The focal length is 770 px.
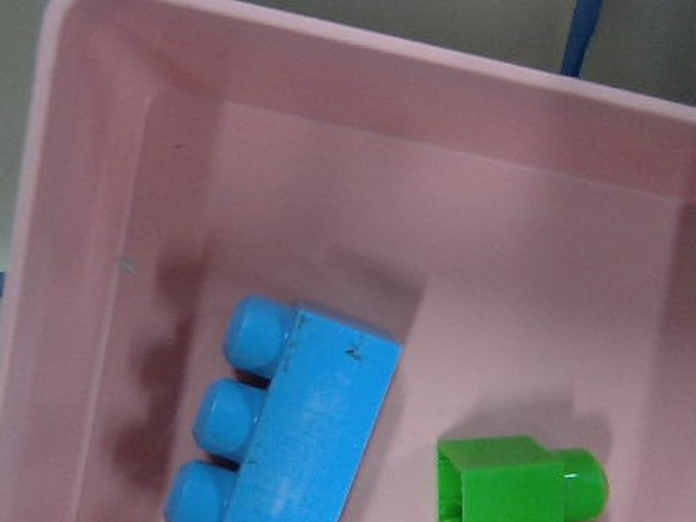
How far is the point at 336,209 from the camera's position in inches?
12.20

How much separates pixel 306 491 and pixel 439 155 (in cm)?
14.0

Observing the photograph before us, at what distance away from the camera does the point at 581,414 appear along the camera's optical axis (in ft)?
1.076

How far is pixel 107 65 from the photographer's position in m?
0.246

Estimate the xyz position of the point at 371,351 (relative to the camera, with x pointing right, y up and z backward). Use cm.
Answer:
(0.8, -3.2, -27.6)

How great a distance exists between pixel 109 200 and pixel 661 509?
26.2cm

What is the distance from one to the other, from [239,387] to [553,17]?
0.664 ft

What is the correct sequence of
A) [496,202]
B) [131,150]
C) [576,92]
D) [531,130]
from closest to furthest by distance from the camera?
[576,92], [531,130], [131,150], [496,202]

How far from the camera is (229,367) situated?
31.0 cm

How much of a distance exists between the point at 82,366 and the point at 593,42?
0.246 meters

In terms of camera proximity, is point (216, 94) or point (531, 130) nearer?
point (531, 130)

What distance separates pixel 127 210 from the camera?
0.981 ft

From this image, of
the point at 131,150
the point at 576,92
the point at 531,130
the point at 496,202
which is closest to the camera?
the point at 576,92

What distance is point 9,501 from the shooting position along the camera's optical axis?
233mm

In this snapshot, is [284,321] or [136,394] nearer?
[284,321]

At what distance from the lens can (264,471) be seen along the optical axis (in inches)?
10.85

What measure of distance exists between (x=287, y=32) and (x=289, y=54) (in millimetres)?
20

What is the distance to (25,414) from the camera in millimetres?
234

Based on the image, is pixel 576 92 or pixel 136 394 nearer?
pixel 576 92

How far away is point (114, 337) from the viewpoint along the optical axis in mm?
303

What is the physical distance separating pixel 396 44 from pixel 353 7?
122 millimetres

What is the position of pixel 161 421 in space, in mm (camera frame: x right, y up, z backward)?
(-75, -65, -308)

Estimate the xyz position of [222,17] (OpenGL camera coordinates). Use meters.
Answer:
(-0.034, 0.065, -0.207)
